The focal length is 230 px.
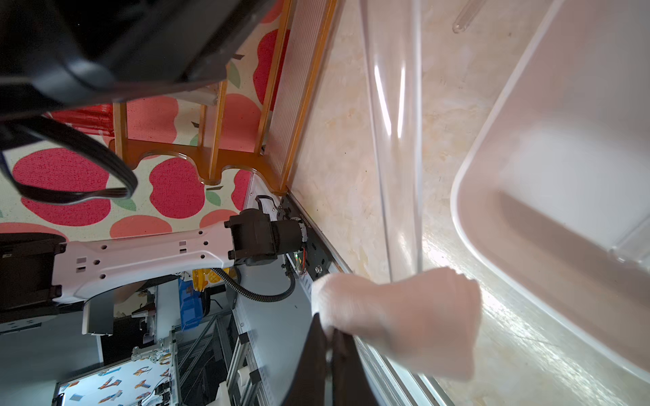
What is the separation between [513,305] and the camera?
0.205 meters

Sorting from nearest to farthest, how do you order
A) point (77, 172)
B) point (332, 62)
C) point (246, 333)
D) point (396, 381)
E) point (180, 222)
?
point (396, 381) → point (332, 62) → point (77, 172) → point (180, 222) → point (246, 333)

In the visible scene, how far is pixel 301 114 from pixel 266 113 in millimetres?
171

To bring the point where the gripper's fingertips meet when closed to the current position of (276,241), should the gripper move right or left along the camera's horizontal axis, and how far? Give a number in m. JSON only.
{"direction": "left", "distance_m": 0.091}

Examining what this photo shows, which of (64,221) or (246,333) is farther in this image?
(246,333)

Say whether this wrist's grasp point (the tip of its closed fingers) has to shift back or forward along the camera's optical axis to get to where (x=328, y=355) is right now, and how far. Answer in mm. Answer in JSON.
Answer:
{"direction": "back", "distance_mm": 23}

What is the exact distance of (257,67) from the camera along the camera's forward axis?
55.3cm

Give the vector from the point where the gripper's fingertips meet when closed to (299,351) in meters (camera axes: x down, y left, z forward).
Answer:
(0.260, 0.059, 0.394)

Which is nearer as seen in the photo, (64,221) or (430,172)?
(430,172)

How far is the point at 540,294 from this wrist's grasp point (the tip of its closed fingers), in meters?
0.146

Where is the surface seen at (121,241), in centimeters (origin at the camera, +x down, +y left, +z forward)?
(5.3, 25.6, 28.4)

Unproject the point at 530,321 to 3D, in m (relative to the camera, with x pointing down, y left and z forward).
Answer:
(0.101, -0.176, 0.196)

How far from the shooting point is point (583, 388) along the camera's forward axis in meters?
0.173

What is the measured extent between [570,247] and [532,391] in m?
0.122

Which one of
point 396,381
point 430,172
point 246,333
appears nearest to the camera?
point 430,172

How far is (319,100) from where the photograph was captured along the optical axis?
428 millimetres

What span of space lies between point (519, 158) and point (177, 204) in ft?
2.412

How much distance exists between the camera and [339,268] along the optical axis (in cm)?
38.8

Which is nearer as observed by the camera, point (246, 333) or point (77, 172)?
point (77, 172)

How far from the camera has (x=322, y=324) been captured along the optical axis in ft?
0.274

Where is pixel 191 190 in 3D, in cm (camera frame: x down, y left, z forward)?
(-1.5, 37.7, 63.6)

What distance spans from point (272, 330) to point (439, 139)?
1.876 ft

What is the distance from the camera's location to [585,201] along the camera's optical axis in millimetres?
169

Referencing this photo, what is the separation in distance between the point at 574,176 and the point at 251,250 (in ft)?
1.232

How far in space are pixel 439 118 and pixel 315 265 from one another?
0.305 metres

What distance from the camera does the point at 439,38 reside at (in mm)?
253

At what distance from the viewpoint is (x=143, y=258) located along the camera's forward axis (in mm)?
287
